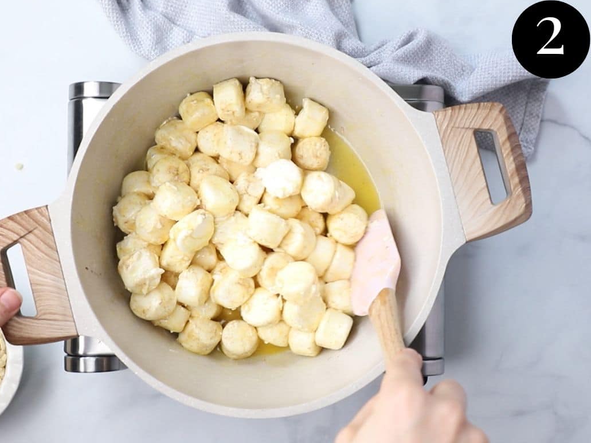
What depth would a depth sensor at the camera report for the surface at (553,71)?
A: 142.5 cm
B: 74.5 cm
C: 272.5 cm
B
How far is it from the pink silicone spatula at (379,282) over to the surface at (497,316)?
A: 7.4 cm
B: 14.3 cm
B
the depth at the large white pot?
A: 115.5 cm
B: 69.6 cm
B
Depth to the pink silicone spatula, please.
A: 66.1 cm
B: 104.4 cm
A
